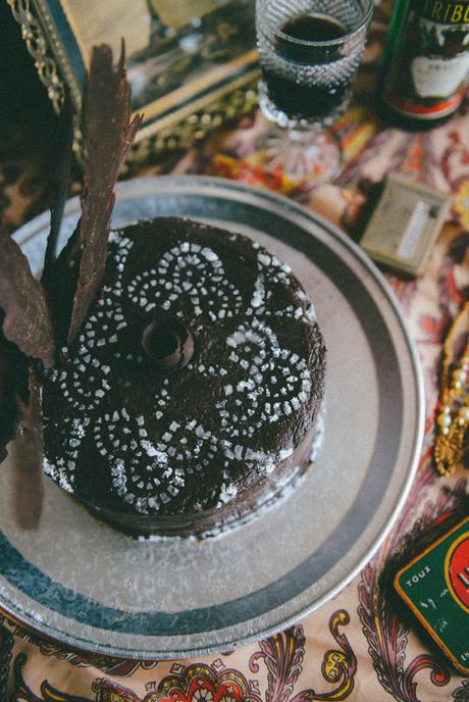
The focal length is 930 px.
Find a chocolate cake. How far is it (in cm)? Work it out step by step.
Position in the image: (186, 384)
Opposite edges: (134, 534), (238, 234)
Span in pixels = sqrt((238 - 134)**2 + (534 - 234)**2) = 318 px
True span ~ 17.8 cm
Distance = focal length * true span / span in pixels = 930 * 17.8 / 318 = 52.1 cm
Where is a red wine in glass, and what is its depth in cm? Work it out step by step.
Position in the image: (304, 57)
Opposite edges: (302, 116), (311, 14)
Span in pixels = sqrt((311 - 302)**2 + (116 - 14)**2) = 102 px
True span ~ 6.6 cm
Distance = focal length * true span / span in pixels = 930 * 6.6 / 102 = 60.2 cm
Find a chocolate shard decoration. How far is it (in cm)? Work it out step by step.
Position in the image: (101, 170)
Opposite edges: (70, 342), (109, 48)
Span in pixels = sqrt((109 - 70)**2 + (342 - 48)**2) = 297 px
True span ~ 14.3 cm
Distance = focal length * true span / span in pixels = 930 * 14.3 / 297 = 44.8 cm
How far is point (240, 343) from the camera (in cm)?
52.9
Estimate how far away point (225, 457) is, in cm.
50.5
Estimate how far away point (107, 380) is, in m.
0.52
